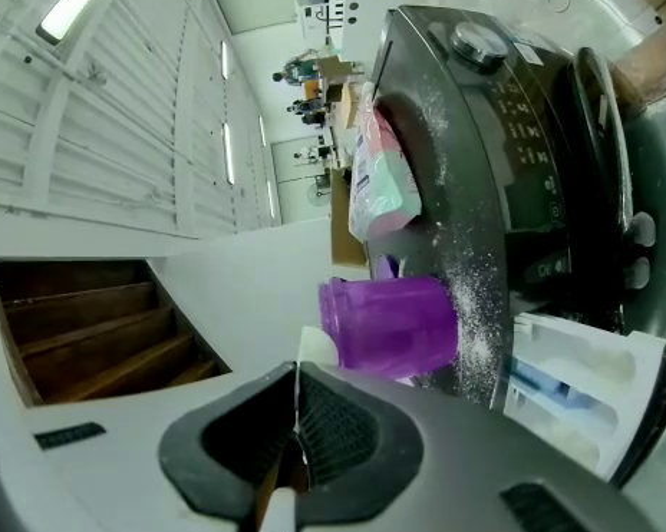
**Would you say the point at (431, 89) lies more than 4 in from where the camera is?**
yes

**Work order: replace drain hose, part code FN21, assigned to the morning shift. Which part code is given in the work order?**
FN21

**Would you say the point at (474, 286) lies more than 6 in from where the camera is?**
yes

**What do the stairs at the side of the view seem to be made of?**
They seem to be made of dark brown wood.

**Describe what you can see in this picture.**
A black gripper is near a purple container on a dark washing machine with an open detergent drawer, with a pink and white pouch and spilled white powder on top, and a large white room with people in the background.

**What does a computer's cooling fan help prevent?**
It helps prevent the computer's parts from overheating.

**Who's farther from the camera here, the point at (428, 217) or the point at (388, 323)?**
the point at (428, 217)

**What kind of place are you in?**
It is a large indoor space with white walls and long ceiling lights, like a workshop or warehouse.

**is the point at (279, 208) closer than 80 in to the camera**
no

